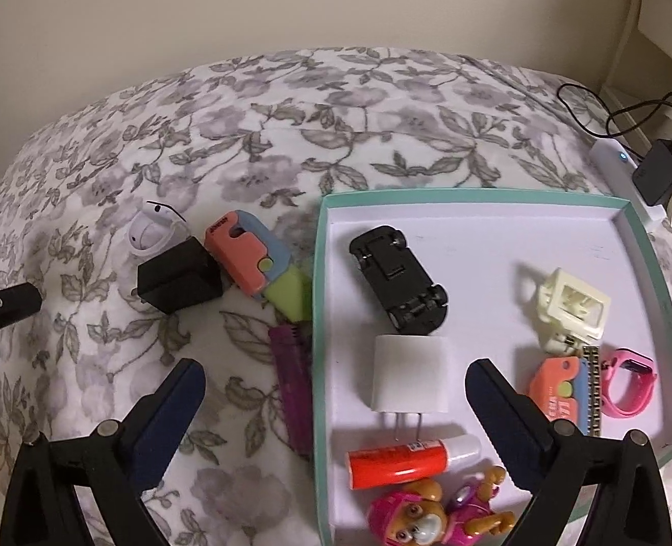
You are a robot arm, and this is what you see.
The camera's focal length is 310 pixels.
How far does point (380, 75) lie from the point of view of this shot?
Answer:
~32.8 centimetres.
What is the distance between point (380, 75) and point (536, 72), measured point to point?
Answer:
~27.2 centimetres.
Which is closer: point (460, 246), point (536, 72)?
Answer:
Point (460, 246).
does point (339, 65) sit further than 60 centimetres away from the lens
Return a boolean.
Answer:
False
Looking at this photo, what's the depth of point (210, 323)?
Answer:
~20.3 centimetres.
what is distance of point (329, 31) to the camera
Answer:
~36.2 centimetres.
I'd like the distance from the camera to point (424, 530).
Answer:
~10.4 centimetres.
